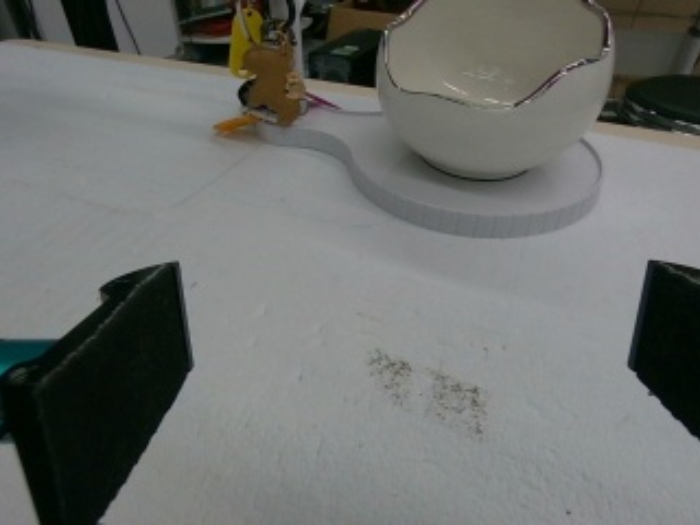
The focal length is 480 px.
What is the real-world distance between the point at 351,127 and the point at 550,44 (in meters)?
0.142

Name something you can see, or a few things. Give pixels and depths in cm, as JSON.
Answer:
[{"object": "brown figure-shaped fob", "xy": [272, 75], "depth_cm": 33.4}]

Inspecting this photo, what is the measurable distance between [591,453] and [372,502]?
0.080 m

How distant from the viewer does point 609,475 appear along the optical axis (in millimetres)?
160

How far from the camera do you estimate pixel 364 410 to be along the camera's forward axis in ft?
0.596

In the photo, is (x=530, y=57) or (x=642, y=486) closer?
(x=642, y=486)

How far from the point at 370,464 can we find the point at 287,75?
27.1 centimetres

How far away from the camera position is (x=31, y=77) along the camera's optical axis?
1.624 feet

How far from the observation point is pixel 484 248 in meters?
0.261

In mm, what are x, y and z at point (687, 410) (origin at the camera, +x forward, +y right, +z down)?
(82, 60, 26)

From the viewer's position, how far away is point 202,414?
180mm

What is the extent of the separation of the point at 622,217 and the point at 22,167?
1.322 feet

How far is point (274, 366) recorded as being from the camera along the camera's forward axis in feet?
0.650

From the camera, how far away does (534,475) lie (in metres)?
0.161

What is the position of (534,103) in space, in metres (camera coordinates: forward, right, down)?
(0.232, 0.091, -0.078)

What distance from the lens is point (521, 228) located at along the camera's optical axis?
0.267 meters

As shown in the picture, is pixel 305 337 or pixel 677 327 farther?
pixel 305 337

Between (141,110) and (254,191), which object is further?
(141,110)
